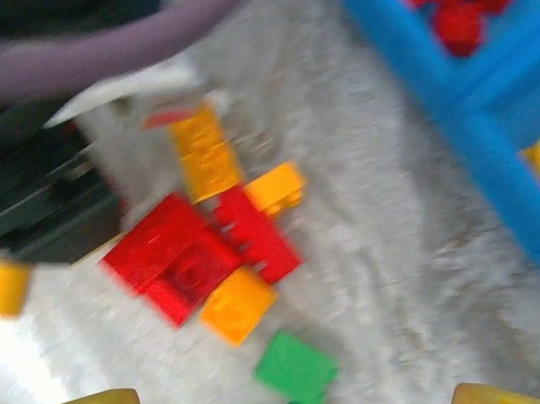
Input: In this image, is the yellow brick located at <238, 304> narrower than 70 millimetres?
Output: Yes
Input: distance from camera to the red lego located at <252, 232>? Give it in mm.
Output: 264
Input: The red lego located at <252, 232>: how long? Give it in mm.
Output: 63
Input: what is distance between the yellow brick located at <238, 304> and the red lego located at <252, 232>
Give it in mm.
Output: 44
Input: depth from camera for the yellow brick located at <238, 304>
Give it in mm.
Output: 258
